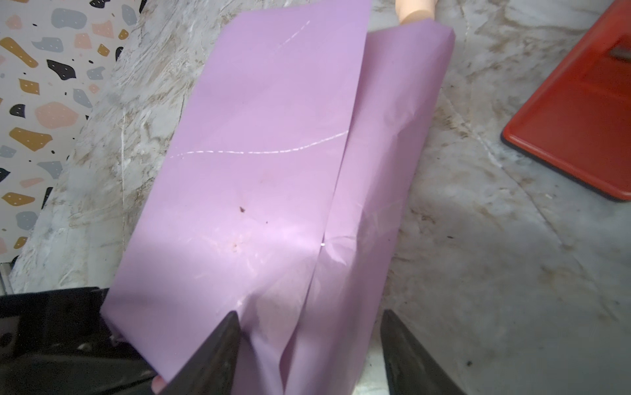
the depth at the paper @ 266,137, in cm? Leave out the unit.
11.0

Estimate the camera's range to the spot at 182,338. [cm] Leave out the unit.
10.3

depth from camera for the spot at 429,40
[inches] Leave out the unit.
4.0

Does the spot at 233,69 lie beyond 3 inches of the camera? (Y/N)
Y.

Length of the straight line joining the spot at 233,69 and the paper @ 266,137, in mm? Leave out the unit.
54

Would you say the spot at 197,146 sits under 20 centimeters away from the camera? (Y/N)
Y.

